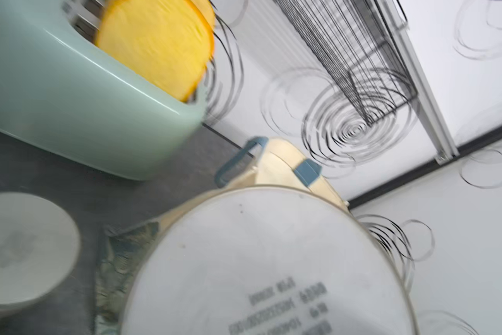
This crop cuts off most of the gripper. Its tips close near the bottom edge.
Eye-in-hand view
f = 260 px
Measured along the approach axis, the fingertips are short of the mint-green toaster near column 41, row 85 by two hundred ten millimetres.
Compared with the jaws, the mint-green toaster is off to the left.
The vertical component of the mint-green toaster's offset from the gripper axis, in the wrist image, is fifty-five millimetres up.
